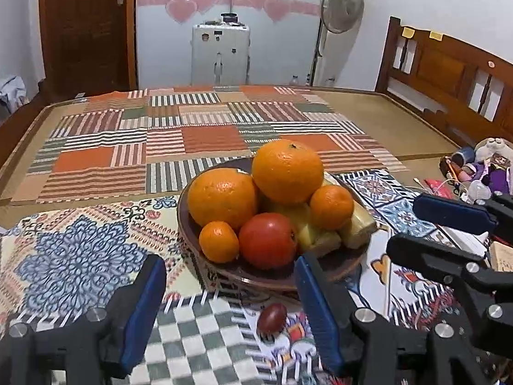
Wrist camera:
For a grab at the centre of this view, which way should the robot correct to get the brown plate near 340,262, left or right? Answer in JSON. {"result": "right"}
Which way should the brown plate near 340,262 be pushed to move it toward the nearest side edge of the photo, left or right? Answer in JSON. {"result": "right"}
